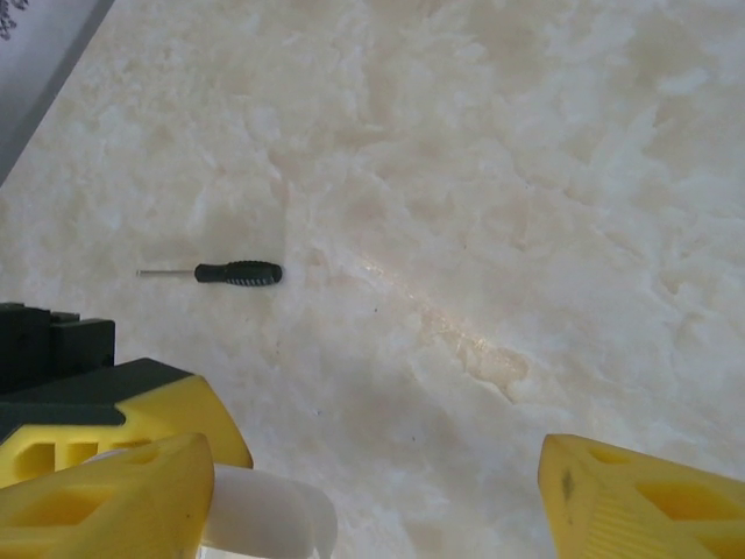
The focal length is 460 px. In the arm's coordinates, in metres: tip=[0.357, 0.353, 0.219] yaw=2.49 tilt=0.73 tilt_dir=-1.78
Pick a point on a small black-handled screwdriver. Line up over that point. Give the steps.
Small black-handled screwdriver: at (222, 274)
Spot straight below the gripper: (493, 402)
Error right in the picture ≈ -0.194 m
Error up in the picture ≈ 0.093 m
Picture right, in the arm's axes = (cos(yaw), sin(yaw)) = (cos(2.49), sin(2.49)) = (-0.795, 0.606)
Picture up, in the arm's axes = (-sin(yaw), cos(yaw)) = (-0.606, -0.795)
Move = error right × picture right + error up × picture up = -0.194 × (-0.795, 0.606) + 0.093 × (-0.606, -0.795) = (0.098, -0.191) m
New position = tip + move = (0.357, 0.353) + (0.098, -0.191) = (0.455, 0.162) m
Distance to move = √(0.098² + (-0.191)²) = 0.215 m
Lined up to begin with (within 0.02 m)? 0.215 ≥ 0.02, so no
